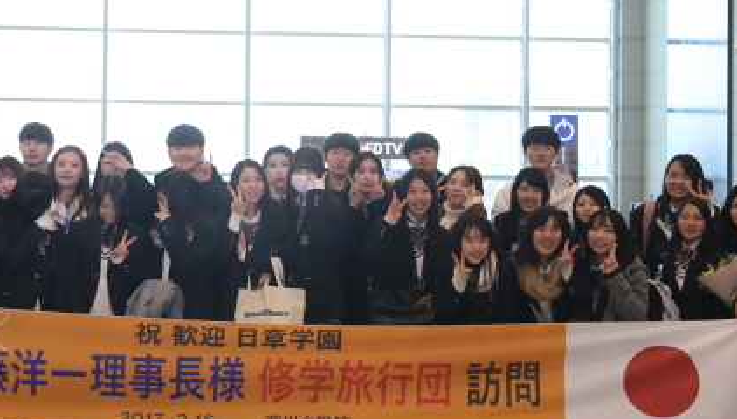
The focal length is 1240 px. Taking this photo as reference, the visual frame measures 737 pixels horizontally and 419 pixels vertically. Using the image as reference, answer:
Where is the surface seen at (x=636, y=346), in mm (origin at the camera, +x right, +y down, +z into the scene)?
(1233, 631, 5918)

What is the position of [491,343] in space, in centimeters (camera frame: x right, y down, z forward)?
(56, 62, 585)

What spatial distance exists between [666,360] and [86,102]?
16055 mm

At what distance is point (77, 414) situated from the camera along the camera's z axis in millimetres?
5636

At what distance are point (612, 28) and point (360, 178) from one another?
1736 cm

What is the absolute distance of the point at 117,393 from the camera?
5.65 meters

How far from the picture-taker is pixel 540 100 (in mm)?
22387

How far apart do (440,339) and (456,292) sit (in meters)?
0.39

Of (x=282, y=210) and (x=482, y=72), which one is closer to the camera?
(x=282, y=210)

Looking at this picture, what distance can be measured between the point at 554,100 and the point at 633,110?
1.49 metres

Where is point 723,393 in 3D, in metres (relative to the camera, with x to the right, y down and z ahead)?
(1.62, 0.84, 5.91)

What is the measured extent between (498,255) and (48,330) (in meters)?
2.21

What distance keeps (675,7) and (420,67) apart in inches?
174

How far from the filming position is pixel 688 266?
20.5ft

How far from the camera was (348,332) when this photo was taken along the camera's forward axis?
5.78 metres

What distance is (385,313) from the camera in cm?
612

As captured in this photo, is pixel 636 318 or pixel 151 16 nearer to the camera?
pixel 636 318

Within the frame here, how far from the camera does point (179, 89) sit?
20876mm

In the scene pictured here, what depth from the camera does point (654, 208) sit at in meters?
6.79

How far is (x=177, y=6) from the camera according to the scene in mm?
20827

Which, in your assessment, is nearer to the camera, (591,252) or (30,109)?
(591,252)
